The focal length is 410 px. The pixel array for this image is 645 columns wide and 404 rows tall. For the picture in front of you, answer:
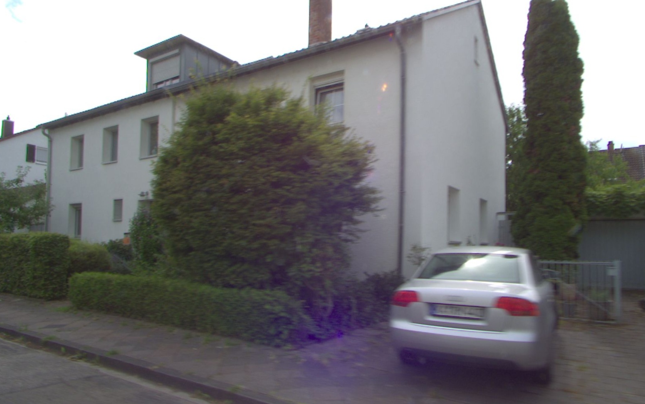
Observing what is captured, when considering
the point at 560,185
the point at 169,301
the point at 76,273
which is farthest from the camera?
the point at 560,185

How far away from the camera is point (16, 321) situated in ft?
24.5

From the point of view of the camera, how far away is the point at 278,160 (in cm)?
686

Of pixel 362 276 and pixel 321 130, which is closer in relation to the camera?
pixel 321 130

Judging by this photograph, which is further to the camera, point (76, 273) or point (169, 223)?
point (76, 273)

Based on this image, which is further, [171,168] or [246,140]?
[171,168]

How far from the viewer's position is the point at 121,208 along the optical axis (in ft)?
51.3

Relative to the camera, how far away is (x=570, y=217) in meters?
10.6

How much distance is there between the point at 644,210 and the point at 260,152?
1200 centimetres

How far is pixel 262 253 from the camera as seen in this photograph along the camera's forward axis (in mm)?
6205

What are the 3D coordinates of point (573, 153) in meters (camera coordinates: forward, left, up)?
(10.66, -6.78, 1.27)

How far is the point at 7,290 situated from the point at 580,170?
15.6m

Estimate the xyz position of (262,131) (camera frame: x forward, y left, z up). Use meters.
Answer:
(6.53, 0.93, 1.05)

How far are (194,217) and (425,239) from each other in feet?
16.0

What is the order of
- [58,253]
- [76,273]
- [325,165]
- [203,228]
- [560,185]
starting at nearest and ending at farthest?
[325,165] → [203,228] → [76,273] → [58,253] → [560,185]

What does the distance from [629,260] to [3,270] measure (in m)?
18.0

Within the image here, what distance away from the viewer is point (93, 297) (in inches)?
331

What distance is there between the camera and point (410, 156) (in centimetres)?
905

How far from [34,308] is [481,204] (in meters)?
12.7

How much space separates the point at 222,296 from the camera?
6206mm

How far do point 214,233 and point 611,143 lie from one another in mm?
43997

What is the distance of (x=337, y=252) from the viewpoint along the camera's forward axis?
644 cm

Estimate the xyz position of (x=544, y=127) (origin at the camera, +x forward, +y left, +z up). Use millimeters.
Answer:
(11114, -6203, 1988)
